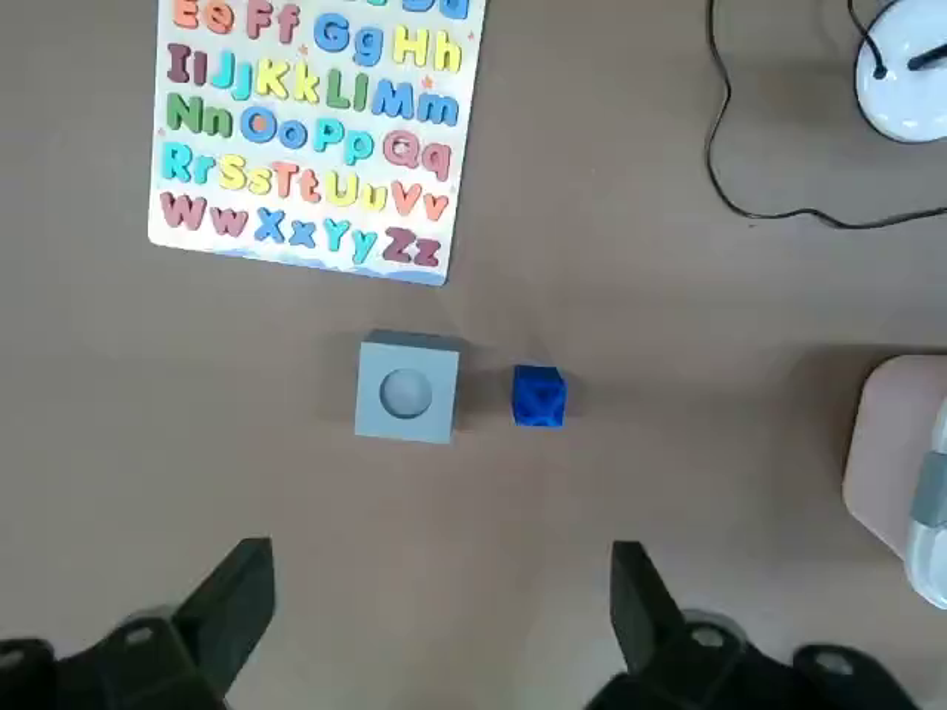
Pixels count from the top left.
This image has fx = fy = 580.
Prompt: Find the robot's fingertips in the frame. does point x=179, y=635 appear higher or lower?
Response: lower

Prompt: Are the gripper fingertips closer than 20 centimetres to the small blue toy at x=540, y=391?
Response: no

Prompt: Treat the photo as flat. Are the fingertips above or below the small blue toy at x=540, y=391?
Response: below

